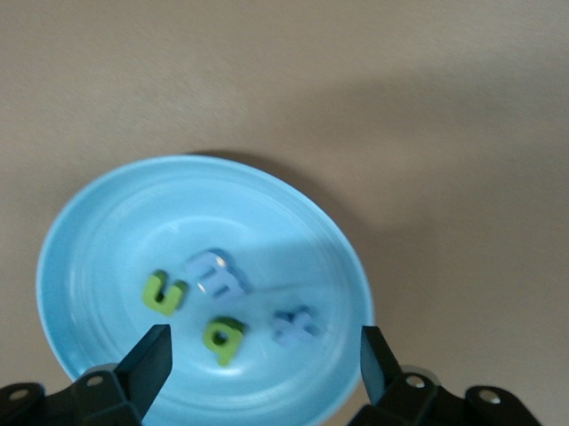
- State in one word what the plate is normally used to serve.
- Food
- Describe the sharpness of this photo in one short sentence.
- The photo is slightly blurry and grainy.
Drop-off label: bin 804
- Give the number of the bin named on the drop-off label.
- Bin 804
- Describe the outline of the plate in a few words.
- Round, with a raised rim
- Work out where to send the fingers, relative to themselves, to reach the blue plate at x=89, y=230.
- Left by 10.8 cm, then up by 5.0 cm, then forward by 4.5 cm
